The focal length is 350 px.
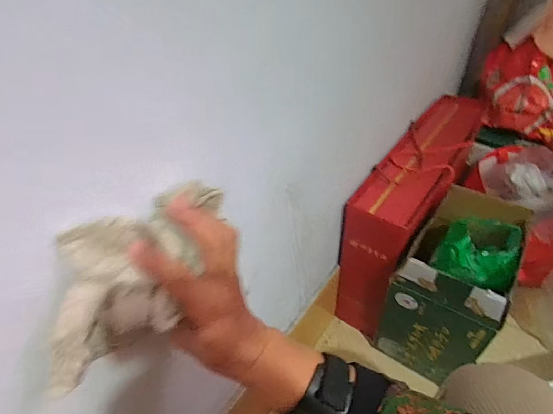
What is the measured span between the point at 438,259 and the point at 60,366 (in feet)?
1.985

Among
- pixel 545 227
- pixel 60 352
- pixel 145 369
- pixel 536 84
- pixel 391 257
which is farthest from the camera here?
pixel 536 84

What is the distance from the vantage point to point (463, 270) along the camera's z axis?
607 millimetres

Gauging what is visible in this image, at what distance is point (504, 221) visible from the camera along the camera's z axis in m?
0.657

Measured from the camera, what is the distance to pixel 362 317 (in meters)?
0.800

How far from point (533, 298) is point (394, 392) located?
69.5 cm

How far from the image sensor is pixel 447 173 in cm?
67.0

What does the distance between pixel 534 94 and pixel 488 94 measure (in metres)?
0.123

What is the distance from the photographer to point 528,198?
76.5cm

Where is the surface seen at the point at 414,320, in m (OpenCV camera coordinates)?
(0.256, 0.209, 0.659)

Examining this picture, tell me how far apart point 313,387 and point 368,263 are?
409 millimetres

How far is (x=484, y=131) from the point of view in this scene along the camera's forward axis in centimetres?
103.1

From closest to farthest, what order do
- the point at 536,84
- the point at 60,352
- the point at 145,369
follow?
1. the point at 60,352
2. the point at 145,369
3. the point at 536,84

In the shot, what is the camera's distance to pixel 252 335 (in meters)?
0.309

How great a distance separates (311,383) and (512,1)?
1062 millimetres

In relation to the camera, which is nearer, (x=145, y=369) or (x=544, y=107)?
(x=145, y=369)

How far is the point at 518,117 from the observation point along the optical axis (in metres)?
0.924

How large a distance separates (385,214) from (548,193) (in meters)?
0.424

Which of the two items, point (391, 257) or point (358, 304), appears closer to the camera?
point (391, 257)

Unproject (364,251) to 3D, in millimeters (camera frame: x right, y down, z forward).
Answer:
(163, 82, 658)

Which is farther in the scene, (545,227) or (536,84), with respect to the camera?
(536,84)

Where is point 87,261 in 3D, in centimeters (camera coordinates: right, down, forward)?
(-12.7, 3.6, 23.8)

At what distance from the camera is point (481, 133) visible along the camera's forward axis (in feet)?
3.393
